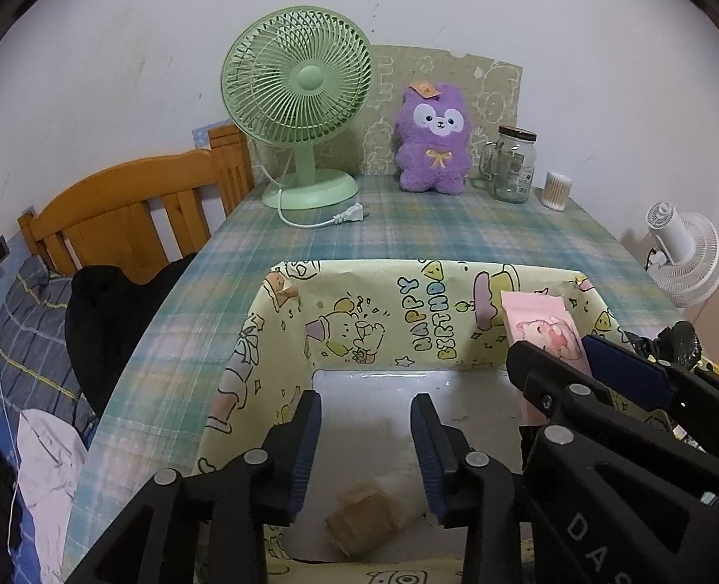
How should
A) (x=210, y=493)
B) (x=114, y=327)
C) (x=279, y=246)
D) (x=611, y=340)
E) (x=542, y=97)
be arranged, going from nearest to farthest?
1. (x=210, y=493)
2. (x=611, y=340)
3. (x=279, y=246)
4. (x=542, y=97)
5. (x=114, y=327)

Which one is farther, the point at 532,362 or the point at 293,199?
the point at 293,199

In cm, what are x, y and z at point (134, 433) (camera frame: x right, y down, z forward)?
(-18.0, 10.6, 17.6)

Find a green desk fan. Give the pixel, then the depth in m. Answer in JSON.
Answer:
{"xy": [299, 96], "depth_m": 0.333}

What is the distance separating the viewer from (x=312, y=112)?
0.358m

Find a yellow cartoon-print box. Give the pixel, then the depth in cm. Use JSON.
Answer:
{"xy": [409, 316], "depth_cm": 17.8}

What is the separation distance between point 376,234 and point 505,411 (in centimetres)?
27.9

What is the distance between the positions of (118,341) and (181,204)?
1.126ft

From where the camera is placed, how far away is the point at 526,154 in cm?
45.6

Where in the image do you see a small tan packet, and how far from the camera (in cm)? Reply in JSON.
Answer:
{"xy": [364, 520], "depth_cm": 12.1}

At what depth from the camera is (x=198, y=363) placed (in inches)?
9.27

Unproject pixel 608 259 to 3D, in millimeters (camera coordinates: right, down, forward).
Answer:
(391, -62, 367)

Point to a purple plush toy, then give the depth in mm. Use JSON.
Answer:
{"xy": [431, 139], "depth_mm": 473}

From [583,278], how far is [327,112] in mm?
368

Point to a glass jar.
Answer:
(509, 166)

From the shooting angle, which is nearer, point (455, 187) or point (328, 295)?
point (328, 295)

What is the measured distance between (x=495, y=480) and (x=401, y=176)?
531 mm

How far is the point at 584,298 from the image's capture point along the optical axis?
0.151 m

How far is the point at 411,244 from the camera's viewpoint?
37.9 centimetres

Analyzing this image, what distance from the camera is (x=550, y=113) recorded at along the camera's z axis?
1.606 ft

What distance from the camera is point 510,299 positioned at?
14.1cm

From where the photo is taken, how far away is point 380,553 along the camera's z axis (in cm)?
11.8

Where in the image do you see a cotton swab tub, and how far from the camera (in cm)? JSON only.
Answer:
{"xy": [557, 191], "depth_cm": 48.8}
